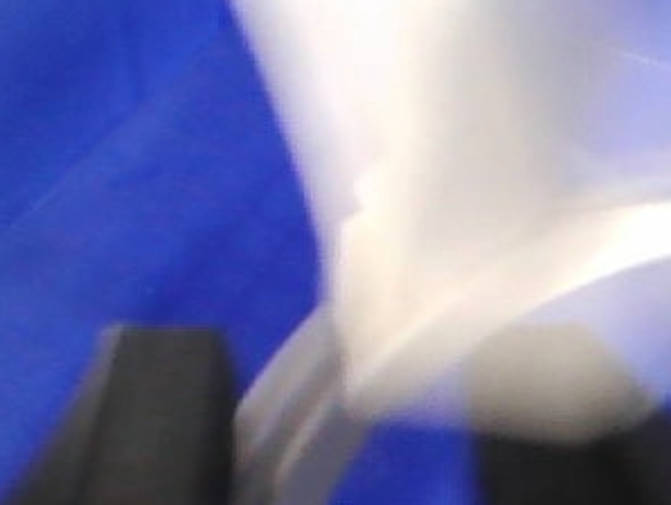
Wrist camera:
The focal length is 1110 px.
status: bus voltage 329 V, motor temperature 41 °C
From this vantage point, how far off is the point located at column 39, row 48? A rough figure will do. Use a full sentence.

The point located at column 39, row 48 lies at roughly 385 millimetres from the camera.

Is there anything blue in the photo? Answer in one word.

Yes

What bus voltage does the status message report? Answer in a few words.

329 V

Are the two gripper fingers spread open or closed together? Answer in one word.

Open

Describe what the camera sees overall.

A blurry, whitish, partly see-through object fills much of the upper right, in front of a bright blue background. Two dark gripper fingers reach in from the bottom, and the one on the right is partly covered by the pale material.

